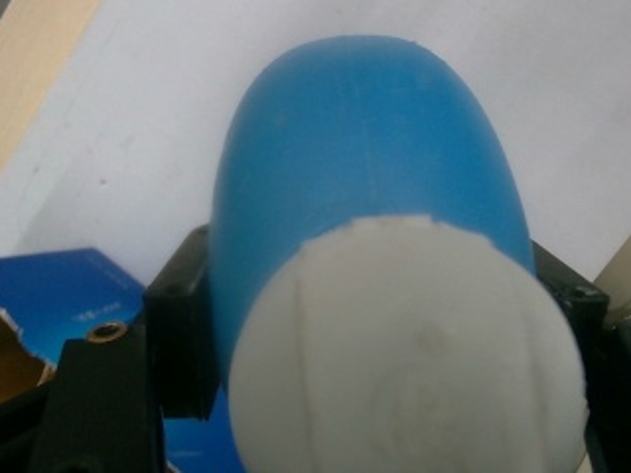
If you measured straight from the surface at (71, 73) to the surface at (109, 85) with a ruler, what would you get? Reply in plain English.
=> Somewhere around 3.9 cm.
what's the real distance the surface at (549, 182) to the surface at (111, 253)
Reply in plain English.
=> Around 40.1 cm, point to point.
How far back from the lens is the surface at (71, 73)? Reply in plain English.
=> Estimated at 39.8 cm.
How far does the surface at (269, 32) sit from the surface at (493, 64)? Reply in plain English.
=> Roughly 19.5 cm.
